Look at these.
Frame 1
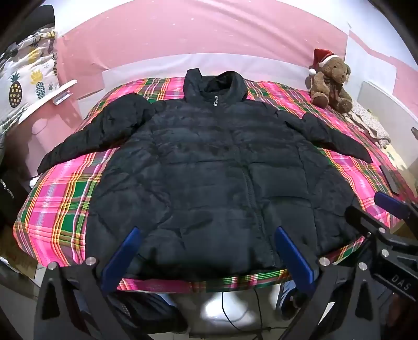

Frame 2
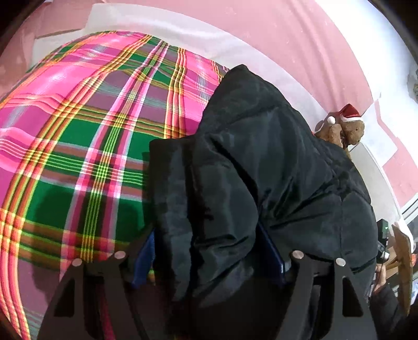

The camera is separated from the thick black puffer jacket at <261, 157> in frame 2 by 4.6 inches.
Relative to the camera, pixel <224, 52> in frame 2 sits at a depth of 19.9 inches.
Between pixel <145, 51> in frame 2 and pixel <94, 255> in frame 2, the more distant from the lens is pixel <145, 51> in frame 2.
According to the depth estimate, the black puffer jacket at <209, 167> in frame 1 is 10.5 inches from the camera.
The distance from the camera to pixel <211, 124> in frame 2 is 4.6 inches.
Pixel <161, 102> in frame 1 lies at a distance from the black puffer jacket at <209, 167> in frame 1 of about 11.6 inches.
